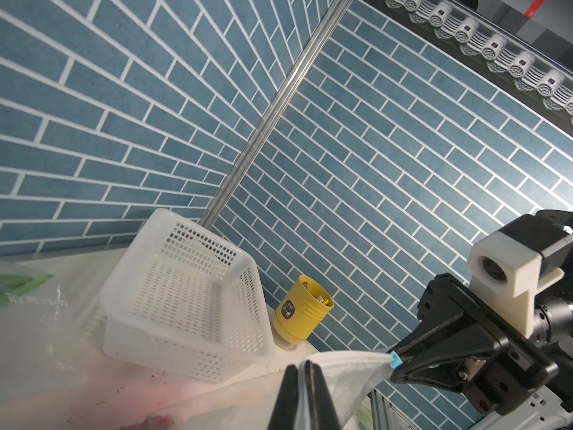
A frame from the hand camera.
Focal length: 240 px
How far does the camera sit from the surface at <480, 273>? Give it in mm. 171 mm
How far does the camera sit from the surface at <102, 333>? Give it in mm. 367 mm
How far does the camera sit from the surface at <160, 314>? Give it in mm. 452 mm
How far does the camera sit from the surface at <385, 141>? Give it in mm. 677 mm
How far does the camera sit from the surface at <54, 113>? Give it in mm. 351 mm
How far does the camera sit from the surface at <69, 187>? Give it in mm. 423 mm
